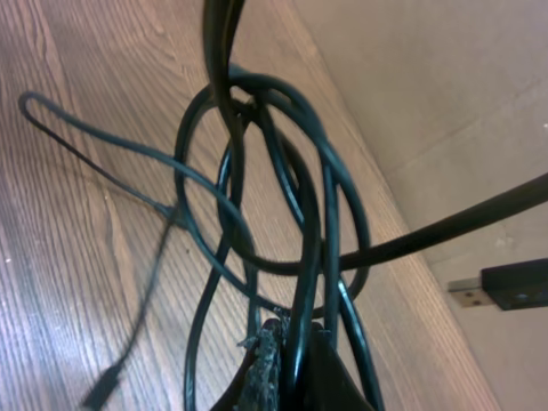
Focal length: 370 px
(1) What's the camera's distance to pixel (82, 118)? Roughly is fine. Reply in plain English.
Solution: Around 37 centimetres.
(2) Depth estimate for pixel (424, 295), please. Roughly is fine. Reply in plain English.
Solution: Pixel (424, 295) sits about 49 centimetres away.
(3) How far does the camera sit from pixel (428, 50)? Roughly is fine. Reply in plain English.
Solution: Close to 46 centimetres.
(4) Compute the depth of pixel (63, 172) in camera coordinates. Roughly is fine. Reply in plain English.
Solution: It's roughly 35 centimetres from the lens.
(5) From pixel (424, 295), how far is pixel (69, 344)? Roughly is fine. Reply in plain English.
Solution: It comes to 41 centimetres.
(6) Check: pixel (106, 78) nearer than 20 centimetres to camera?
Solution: Nope.
